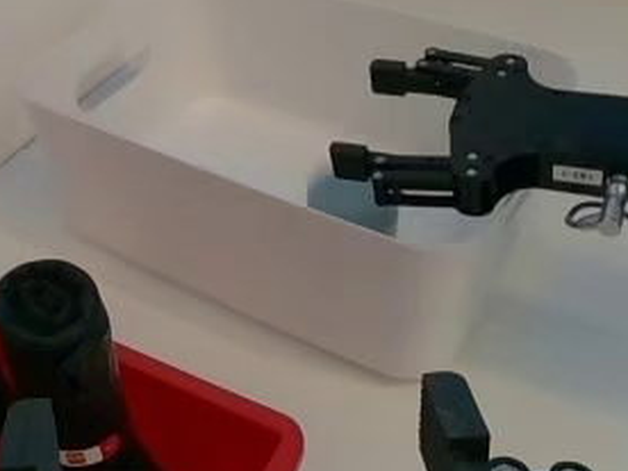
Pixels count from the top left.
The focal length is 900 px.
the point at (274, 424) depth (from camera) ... 0.41m
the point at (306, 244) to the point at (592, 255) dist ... 0.22m
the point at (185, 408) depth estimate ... 0.43m
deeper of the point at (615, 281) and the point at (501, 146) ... the point at (615, 281)
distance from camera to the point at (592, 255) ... 0.59m
